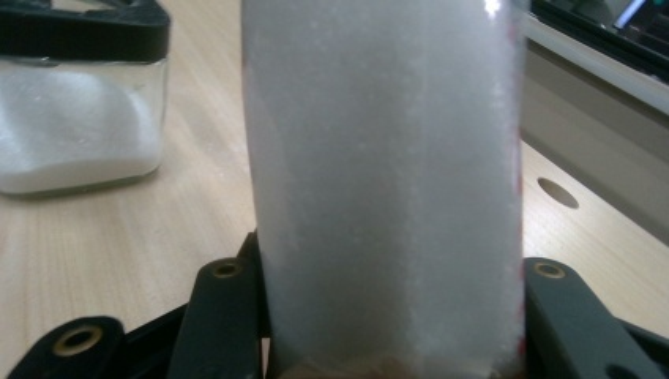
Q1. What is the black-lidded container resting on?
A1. It is on the light wooden surface.

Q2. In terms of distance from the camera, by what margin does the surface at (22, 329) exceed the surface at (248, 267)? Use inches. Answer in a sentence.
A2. From the viewpoint, the surface at (22, 329) is farther than the surface at (248, 267) by approximately 1.5 inches.

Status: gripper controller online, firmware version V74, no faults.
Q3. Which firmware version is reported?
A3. V74

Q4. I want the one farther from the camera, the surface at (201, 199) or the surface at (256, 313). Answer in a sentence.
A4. Seen from the camera, of the surface at (201, 199) and the surface at (256, 313) the further one is the surface at (201, 199).

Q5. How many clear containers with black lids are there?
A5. One.

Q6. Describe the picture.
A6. A black gripper holds a translucent package of whitish contents over a light wooden surface, with a black-lidded clear container of white powder at the left.

